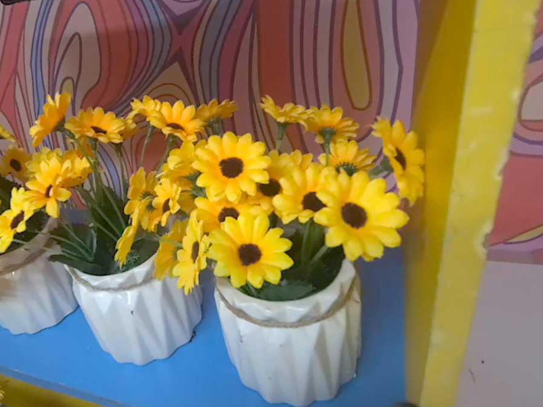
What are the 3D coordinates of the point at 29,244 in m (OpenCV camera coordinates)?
(-0.194, 0.030, 0.295)

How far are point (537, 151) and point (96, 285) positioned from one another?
0.50 m

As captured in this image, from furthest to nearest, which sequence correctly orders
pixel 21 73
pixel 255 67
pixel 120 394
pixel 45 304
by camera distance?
pixel 21 73 → pixel 255 67 → pixel 45 304 → pixel 120 394

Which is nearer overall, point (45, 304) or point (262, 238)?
point (262, 238)

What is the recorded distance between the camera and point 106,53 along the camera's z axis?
1.871 feet

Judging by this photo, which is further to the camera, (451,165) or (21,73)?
(21,73)

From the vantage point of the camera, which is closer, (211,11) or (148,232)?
(148,232)

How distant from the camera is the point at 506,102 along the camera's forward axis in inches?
4.55

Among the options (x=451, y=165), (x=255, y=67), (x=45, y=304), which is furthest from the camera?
(x=255, y=67)

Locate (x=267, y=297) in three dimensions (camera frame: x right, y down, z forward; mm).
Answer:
(-5, 50, 234)

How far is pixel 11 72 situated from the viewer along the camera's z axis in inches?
24.38

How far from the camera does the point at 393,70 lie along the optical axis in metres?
0.52

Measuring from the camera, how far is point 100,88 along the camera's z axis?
60.2 centimetres

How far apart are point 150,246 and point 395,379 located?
0.18m

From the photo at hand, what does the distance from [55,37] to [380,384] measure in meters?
0.61

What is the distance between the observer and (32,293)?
0.31m

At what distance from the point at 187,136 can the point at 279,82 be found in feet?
1.09

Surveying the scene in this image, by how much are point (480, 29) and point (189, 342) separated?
273 millimetres

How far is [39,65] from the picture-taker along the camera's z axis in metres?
0.60

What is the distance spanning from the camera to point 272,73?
0.54 meters

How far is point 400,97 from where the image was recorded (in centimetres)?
52.9

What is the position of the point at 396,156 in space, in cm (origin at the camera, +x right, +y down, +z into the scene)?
(5.4, -2.0, 19.5)

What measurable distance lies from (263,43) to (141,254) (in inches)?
13.42
